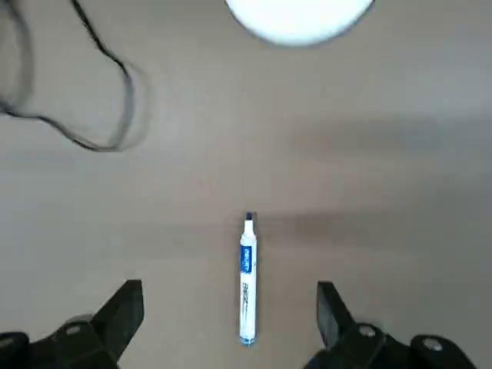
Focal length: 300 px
What is the separation between the fingertips and the marker? 148 millimetres
